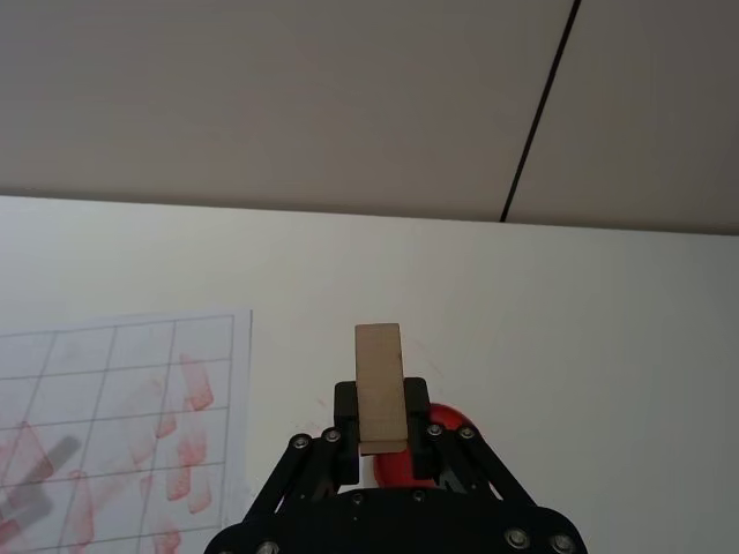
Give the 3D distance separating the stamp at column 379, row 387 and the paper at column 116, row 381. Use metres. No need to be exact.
0.21

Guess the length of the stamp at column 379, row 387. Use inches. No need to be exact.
2

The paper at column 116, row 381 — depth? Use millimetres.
291

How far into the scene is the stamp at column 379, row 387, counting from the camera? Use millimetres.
170

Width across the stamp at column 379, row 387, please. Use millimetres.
17

